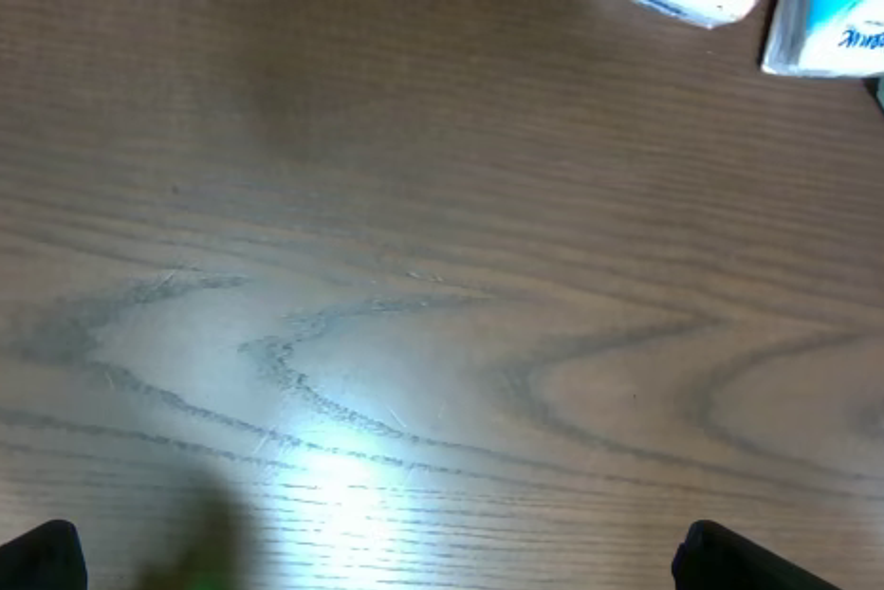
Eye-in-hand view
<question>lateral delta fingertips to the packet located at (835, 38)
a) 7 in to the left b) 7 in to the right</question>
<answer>b) 7 in to the right</answer>
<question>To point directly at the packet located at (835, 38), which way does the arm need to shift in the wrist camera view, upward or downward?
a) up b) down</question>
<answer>a) up</answer>
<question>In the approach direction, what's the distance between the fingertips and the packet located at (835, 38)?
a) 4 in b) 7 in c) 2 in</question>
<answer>b) 7 in</answer>
